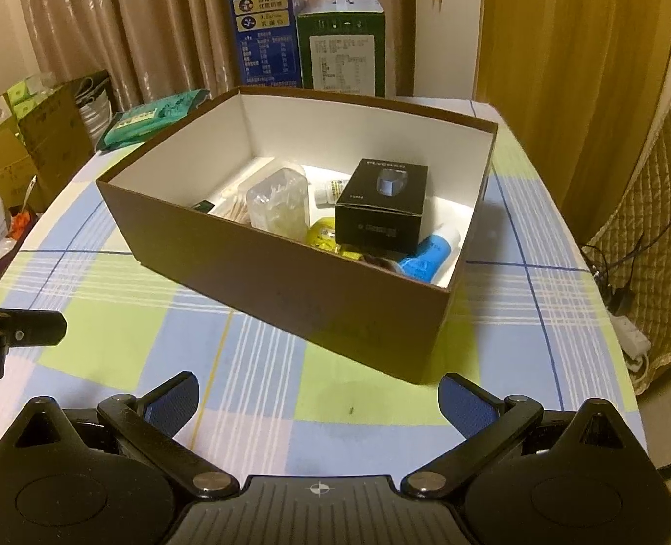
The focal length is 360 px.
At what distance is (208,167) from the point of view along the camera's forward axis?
446 millimetres

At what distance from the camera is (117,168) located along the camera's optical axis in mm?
319

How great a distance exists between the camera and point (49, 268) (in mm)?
392

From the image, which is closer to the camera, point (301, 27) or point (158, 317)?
point (158, 317)

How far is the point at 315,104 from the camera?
0.41 metres

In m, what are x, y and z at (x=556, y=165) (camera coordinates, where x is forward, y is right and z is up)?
(0.728, 0.523, 0.257)

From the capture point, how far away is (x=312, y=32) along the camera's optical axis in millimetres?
437

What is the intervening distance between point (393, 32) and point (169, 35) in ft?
3.07

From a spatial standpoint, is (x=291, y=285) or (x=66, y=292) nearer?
(x=291, y=285)

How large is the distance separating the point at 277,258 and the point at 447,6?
871 mm

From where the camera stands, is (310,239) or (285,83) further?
(285,83)

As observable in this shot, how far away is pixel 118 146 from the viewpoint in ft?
1.95

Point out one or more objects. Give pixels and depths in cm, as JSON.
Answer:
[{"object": "blue bottle", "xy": [430, 258], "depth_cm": 33.3}, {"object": "black carton", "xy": [381, 206], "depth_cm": 31.8}]

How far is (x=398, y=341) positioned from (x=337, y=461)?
9.7 cm

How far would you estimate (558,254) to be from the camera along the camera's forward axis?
366 millimetres

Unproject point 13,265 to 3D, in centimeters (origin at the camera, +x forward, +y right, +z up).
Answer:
(40.3, -49.3, 1.9)

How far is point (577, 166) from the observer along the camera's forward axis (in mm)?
717

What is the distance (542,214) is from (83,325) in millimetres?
558
